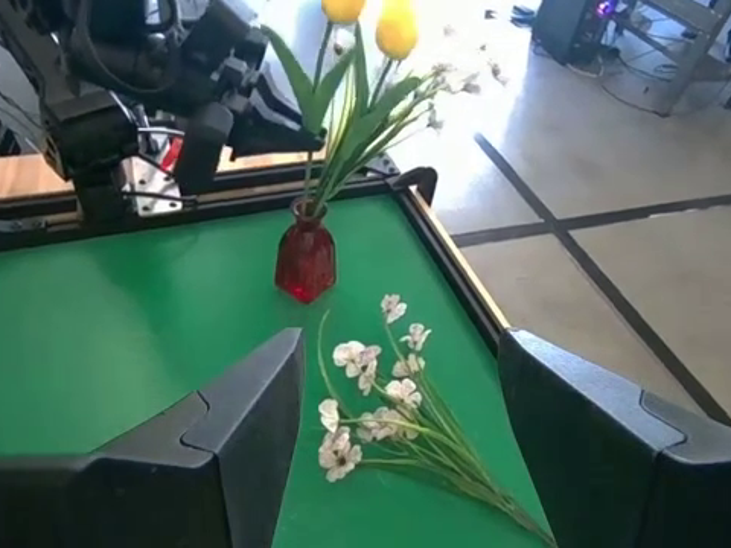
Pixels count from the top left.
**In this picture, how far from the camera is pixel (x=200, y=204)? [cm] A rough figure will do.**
62 centimetres

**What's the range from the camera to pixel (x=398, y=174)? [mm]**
699 millimetres

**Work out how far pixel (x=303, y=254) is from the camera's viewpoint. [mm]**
513 millimetres

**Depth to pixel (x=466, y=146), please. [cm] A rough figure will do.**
241 centimetres

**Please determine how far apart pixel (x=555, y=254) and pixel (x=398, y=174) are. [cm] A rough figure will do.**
141 centimetres

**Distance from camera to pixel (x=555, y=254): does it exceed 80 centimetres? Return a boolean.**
True

